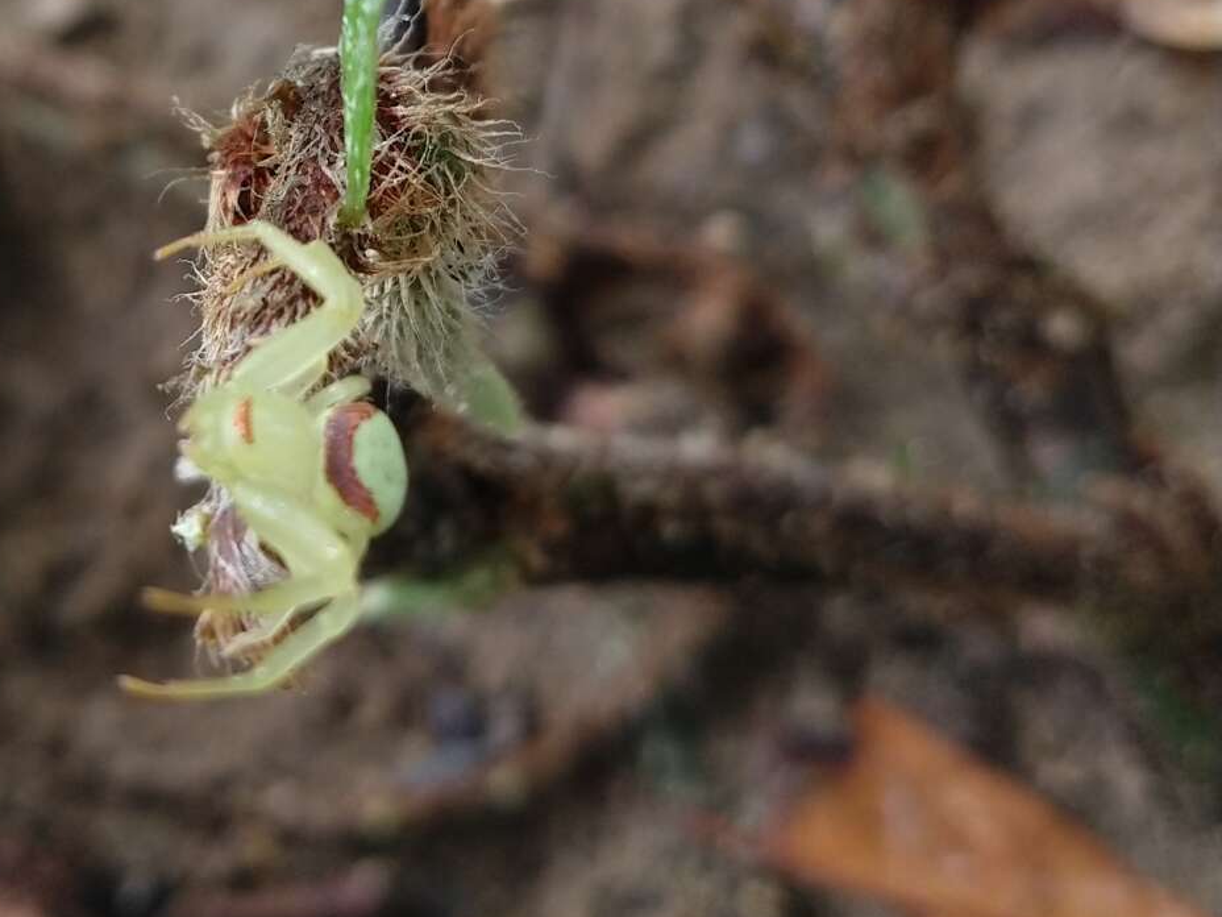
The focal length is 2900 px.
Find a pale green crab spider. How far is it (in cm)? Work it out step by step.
Pixel: (292, 473)
Edges: (271, 688), (308, 247)
Apparent size = √((308 − 271)² + (688 − 247)²) = 443 px
True size ≈ 1.5 cm
Distance from the camera = focal length × true size ÷ apparent size = 2900 × 1.5 ÷ 443 = 9.8 cm
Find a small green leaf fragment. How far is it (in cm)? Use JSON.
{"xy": [365, 46], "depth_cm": 9.3}
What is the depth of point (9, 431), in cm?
19.9
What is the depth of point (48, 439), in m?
0.199
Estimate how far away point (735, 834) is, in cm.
17.5
